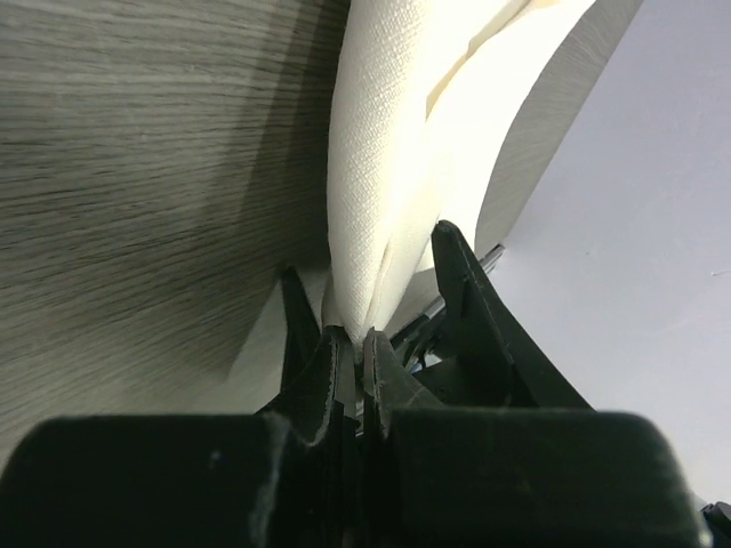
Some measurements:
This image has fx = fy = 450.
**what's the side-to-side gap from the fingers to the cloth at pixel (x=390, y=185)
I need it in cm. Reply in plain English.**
1.0 cm right.

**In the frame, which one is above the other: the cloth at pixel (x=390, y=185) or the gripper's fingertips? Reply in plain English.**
In the frame, the cloth at pixel (x=390, y=185) is above the gripper's fingertips.

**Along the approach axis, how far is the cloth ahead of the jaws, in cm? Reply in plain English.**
Estimated 2.3 cm.

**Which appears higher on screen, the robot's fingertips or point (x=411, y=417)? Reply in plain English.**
The robot's fingertips are higher in the image.

